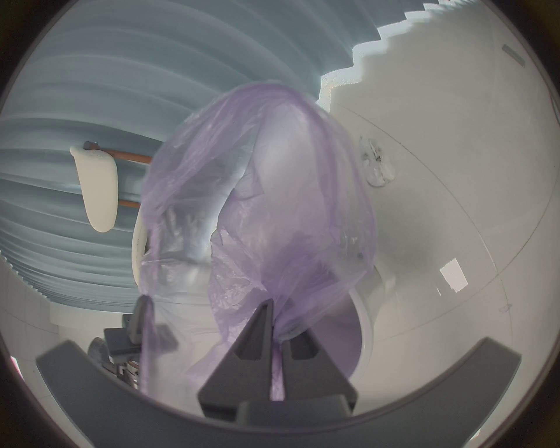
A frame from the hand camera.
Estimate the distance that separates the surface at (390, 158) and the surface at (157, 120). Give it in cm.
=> Estimated: 71.8 centimetres.
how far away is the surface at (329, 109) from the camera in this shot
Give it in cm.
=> 45.6 centimetres from the camera.
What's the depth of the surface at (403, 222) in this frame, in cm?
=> Somewhere near 28.4 centimetres.
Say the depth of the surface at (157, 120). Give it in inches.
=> Looks like 14.0 inches.
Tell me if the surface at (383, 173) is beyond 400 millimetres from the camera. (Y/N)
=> N
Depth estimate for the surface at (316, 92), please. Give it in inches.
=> The surface at (316, 92) sits about 17.8 inches away.
